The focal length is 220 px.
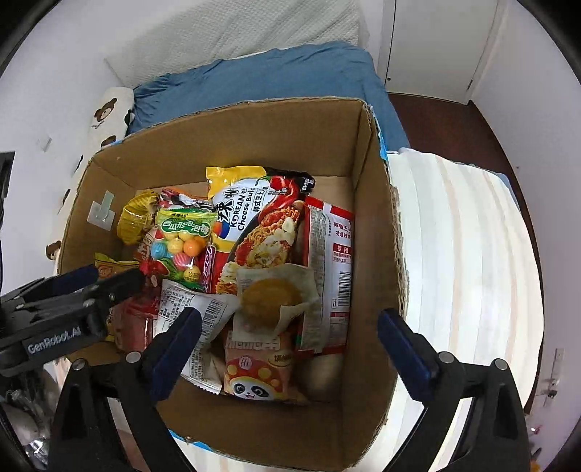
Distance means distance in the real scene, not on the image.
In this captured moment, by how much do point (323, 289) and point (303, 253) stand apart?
0.03 meters

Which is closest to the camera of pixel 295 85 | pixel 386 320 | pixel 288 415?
pixel 386 320

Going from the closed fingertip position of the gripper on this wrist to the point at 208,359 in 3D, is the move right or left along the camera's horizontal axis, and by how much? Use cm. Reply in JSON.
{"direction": "left", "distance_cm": 6.7}

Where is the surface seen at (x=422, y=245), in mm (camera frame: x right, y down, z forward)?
(130, 1, 192)

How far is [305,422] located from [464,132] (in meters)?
1.84

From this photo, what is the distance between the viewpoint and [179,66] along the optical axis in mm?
895

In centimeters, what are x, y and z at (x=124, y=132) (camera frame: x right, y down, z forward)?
(-82.1, -55.5, 78.3)

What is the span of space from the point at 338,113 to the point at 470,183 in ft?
0.62

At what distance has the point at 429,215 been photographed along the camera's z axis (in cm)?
19.8

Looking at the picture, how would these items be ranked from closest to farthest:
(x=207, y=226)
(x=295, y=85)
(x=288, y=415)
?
(x=288, y=415)
(x=207, y=226)
(x=295, y=85)

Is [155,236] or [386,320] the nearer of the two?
[386,320]

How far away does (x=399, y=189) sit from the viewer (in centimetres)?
21.4

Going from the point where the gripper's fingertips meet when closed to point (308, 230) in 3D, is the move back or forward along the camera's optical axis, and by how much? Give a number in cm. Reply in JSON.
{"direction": "forward", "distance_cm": 5.0}

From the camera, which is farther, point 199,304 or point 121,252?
point 121,252

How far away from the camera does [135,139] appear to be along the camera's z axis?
17.5 centimetres

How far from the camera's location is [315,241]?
179 mm

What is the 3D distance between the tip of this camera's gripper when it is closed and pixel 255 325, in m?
0.05

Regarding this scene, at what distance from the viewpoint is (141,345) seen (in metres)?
0.18

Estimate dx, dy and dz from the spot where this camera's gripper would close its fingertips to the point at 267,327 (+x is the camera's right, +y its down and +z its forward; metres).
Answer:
(-0.017, 0.025, 0.030)

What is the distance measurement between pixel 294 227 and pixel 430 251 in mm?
136

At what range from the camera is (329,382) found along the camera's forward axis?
0.18m

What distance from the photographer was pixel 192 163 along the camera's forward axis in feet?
0.73

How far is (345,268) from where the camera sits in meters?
0.20

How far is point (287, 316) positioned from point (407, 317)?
11.6cm

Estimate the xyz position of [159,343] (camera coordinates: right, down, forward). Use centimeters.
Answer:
(-5.2, 4.0, 7.3)

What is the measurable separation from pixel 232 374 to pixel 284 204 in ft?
0.50
